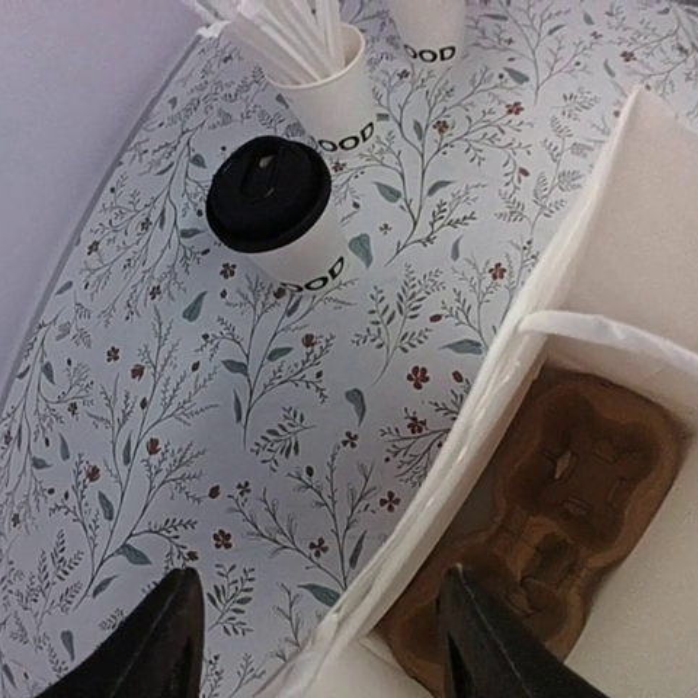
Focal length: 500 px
With the gripper not moving, is it right or left that the black plastic lid must go in the image to align with it?
Right

Is it left or right that the brown cup carrier needs to move in order to be horizontally centred in the image?
Left

To avoid the black plastic lid, does the gripper need to move down or up in the image?
Down

To land on the brown cup carrier, should the black plastic lid move up or down on screen?
Down

